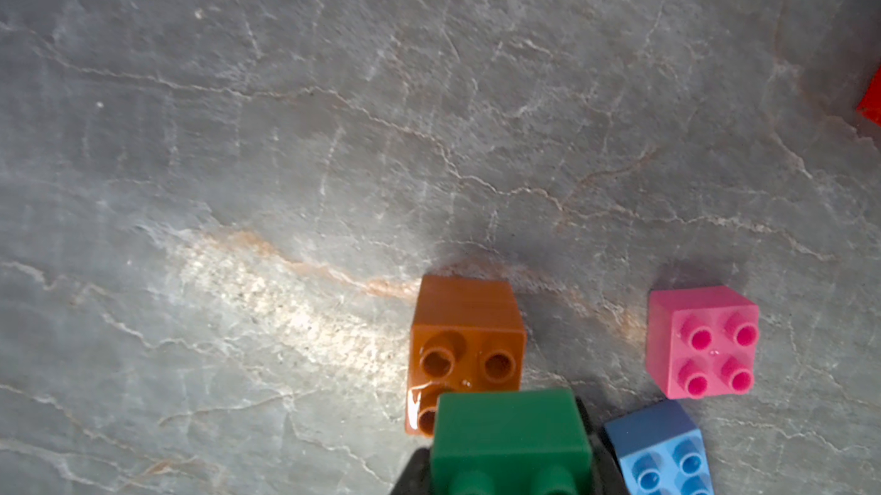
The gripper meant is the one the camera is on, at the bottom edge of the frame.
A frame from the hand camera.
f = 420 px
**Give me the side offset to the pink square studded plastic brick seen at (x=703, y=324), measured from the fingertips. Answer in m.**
right: 0.065 meters

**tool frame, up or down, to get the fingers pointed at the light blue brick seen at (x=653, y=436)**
down

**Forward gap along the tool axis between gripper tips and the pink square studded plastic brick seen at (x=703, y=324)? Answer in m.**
0.052 meters

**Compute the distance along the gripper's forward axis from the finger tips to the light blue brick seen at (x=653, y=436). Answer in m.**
0.048 meters

